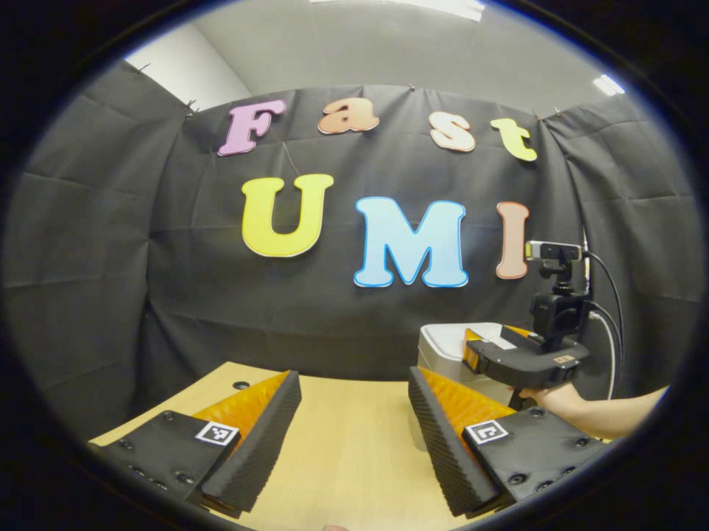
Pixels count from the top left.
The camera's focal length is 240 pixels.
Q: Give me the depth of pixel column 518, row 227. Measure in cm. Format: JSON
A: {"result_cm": 77.5}
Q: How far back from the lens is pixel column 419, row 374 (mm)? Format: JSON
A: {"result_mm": 141}
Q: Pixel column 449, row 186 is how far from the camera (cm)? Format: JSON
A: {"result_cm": 79.4}
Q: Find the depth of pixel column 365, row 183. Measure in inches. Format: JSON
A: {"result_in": 31.7}
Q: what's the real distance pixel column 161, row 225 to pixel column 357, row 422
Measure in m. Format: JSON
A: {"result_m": 1.205}
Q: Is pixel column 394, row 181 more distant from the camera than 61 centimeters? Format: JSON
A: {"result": true}
